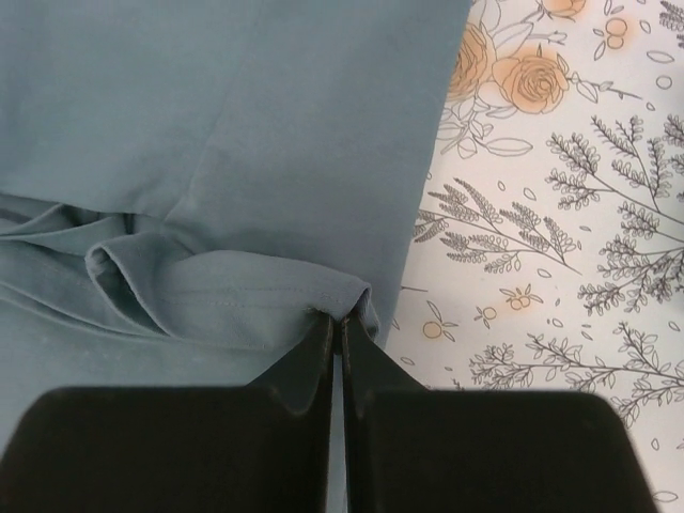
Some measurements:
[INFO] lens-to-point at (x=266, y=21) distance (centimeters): 19.6
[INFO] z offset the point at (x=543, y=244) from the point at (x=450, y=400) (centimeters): 15.8
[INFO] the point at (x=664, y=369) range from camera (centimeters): 18.7
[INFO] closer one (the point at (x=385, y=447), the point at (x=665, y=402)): point at (x=385, y=447)
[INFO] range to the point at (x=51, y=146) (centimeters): 20.6
